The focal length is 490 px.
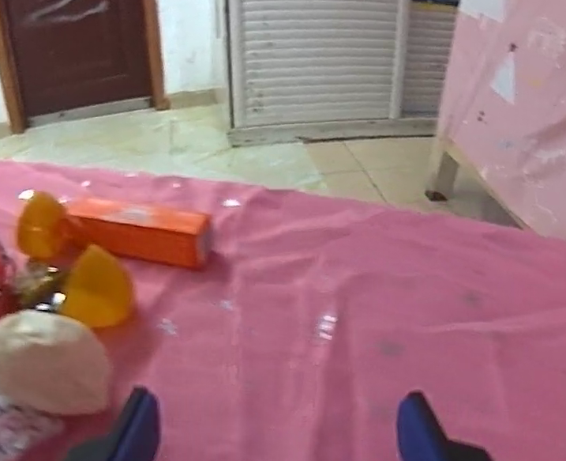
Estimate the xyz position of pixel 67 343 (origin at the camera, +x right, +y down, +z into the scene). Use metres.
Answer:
(-0.080, 0.040, 0.164)

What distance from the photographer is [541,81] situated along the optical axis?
114.1 centimetres

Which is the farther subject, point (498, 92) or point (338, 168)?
point (338, 168)

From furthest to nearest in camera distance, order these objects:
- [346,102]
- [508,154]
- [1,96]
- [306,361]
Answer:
[1,96] → [346,102] → [508,154] → [306,361]

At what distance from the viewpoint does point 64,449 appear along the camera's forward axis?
0.573ft

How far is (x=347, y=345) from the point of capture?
0.228 metres

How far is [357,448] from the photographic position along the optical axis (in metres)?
0.182

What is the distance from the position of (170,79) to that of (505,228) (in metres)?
2.464

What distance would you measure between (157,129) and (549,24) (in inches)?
71.32

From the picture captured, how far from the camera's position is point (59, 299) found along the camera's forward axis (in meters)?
0.235

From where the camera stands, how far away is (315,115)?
2137 mm

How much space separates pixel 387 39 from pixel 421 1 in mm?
244

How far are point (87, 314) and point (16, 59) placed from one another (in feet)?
8.606

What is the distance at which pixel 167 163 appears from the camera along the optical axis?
2.013 m

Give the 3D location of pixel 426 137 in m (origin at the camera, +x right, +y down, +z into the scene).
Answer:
(0.683, -0.456, 2.236)

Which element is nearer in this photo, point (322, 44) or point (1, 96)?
point (322, 44)

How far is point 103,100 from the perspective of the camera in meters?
2.503

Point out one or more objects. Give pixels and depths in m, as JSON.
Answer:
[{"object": "wad", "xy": [49, 365], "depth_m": 0.161}]
